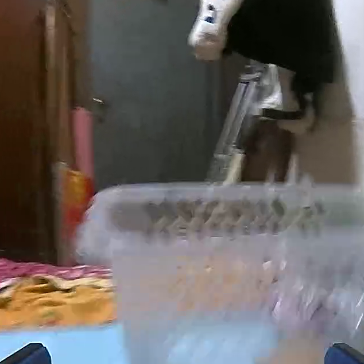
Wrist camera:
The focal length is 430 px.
(1) Is it pixel (341, 169) or pixel (307, 180) that's closer to the camera?
(A) pixel (307, 180)
(B) pixel (341, 169)
Solution: B
(2) Could you estimate how much farther the basket seen at (243, 216) is from the camera than pixel (299, 286)?
(A) 1 in
(B) 7 in
(C) 4 in
(D) 2 in
Solution: B
(3) What is the Euclidean distance between the basket seen at (243, 216) and pixel (279, 269)?
(A) 10 in
(B) 7 in
Solution: B
(4) If I'm looking through this camera, how far away is pixel (97, 116)?
(A) 203 in
(B) 765 in
(C) 104 in
(D) 394 in
Solution: C
